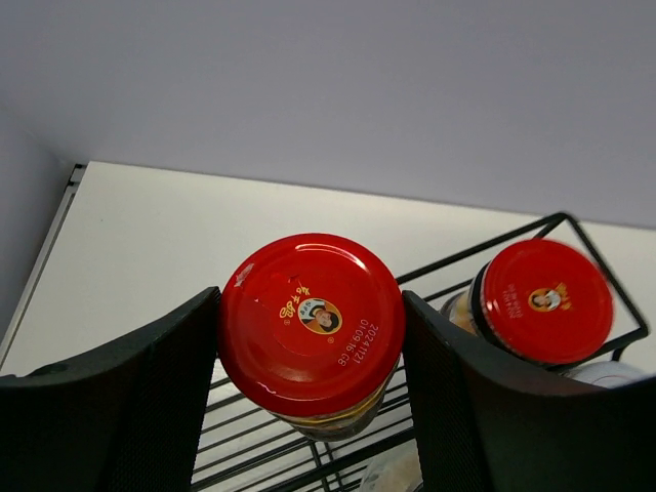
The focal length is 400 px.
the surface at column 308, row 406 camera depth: 11.8 cm
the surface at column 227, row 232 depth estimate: 52.3 cm
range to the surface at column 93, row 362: 8.0 cm
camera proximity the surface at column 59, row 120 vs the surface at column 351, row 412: the surface at column 351, row 412
